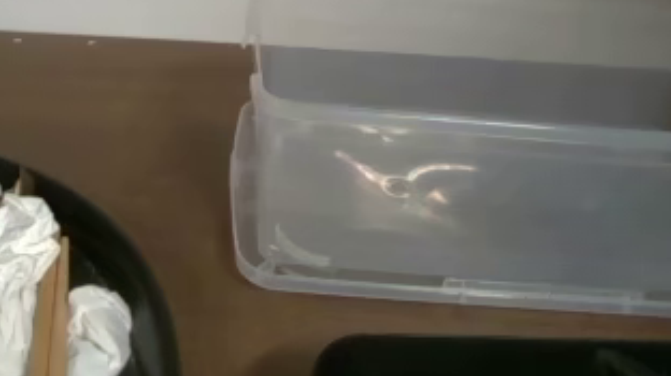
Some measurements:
Q: Tell me: the surface at <312, 106> or the surface at <280, 3>, which is nearer the camera?
A: the surface at <312, 106>
Q: How far is it from the surface at <629, 239> over to the surface at <312, 106>?
A: 180 millimetres
Q: Depth to the surface at <629, 239>, please.
A: 373 millimetres
Q: The surface at <607, 297> is how far from the surface at <280, 3>?
A: 253 millimetres
Q: distance from the surface at <166, 295> to the surface at <130, 252>?
A: 30 millimetres
